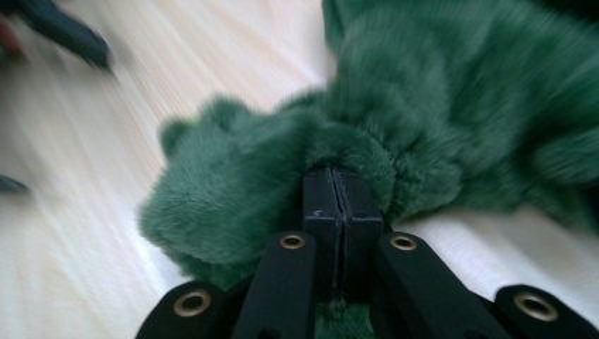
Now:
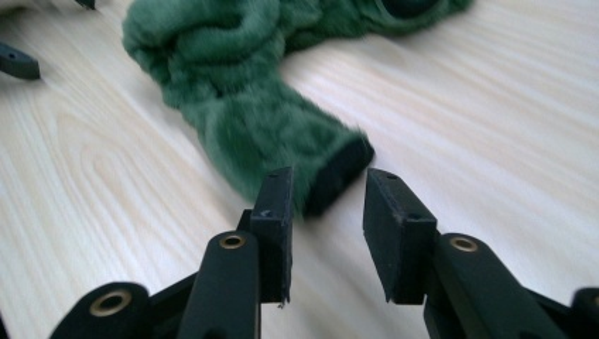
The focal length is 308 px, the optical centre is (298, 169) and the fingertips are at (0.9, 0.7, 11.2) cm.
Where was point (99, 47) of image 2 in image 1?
[111, 144]
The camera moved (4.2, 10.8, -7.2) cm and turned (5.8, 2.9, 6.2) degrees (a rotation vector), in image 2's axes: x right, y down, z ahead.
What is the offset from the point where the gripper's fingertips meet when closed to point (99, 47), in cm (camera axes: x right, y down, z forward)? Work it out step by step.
Match in image 1: (111, 144)
Lens distortion: small
Corrected for the turn = (111, 144) rotated by (-5.8, -2.9, -6.2) degrees = (89, 197)
Disparity in y = 197 - 47 = 150 px
Pixels from centre = 197 - 169 = 28 px
Depth = (focal length * move down - pixels from centre * move ahead) / disparity = (308 * 10.8 - 28 * (-7.2)) / 150 = (3326.4 - (-201.6)) / 150 = 3528 / 150 = 23.5 cm
Right of the camera: about -15.4 cm
Down from the camera: about -9.4 cm
Offset = (right, down, depth) - fingertips = (-15.4, -9.4, 23.5) - (0.9, 0.7, 11.2) = (-16.3, -10.1, 12.3) cm
Would the fingertips close on that exact spot? no
